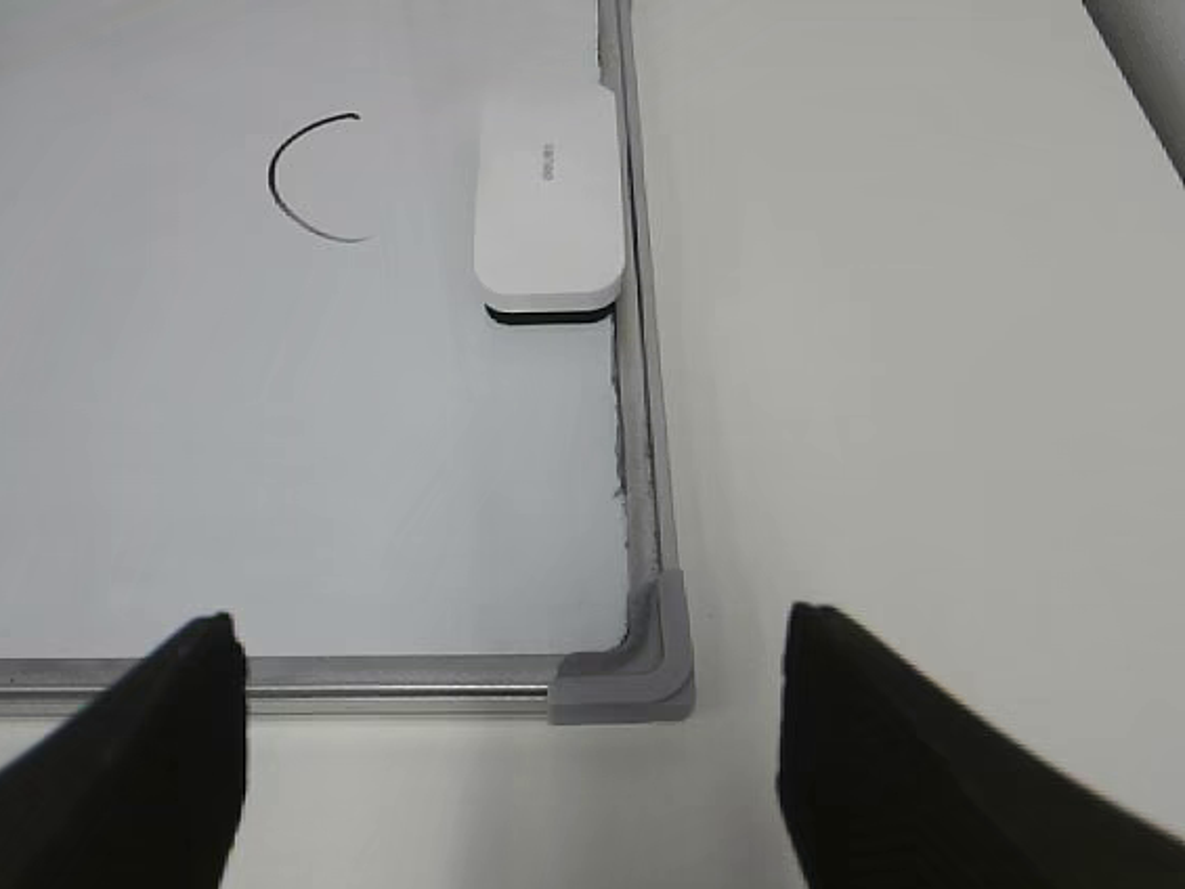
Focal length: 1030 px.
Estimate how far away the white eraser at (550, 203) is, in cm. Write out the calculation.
Physical size ≈ 6.3 cm
Opposite edges: (477, 203), (621, 203)
Apparent size = 621 - 477 = 144 px
Distance from the camera = focal length * physical size / apparent size = 1030 * 6.3 / 144 = 45.1 cm
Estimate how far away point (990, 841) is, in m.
0.075
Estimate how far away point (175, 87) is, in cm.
53.1
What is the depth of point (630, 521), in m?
0.368
